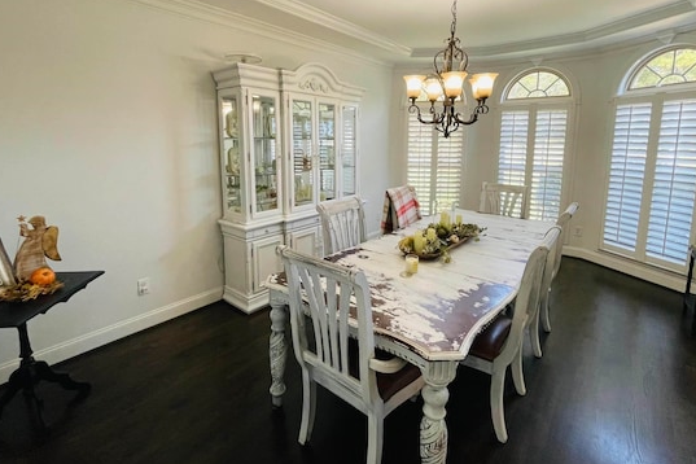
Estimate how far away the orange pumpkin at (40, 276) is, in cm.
194.9
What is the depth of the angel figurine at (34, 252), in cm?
206.1
